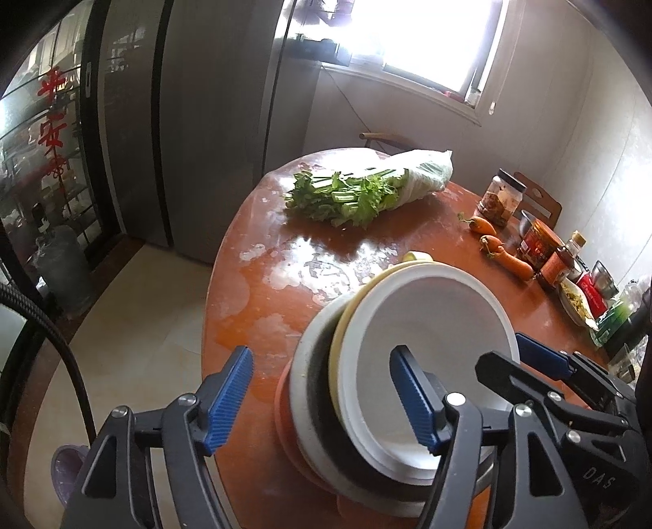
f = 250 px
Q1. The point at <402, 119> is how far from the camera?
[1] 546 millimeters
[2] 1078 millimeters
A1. 2

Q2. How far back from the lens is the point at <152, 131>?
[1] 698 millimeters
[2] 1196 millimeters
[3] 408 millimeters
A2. 1

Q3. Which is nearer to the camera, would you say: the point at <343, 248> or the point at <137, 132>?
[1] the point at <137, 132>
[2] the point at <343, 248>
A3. 2

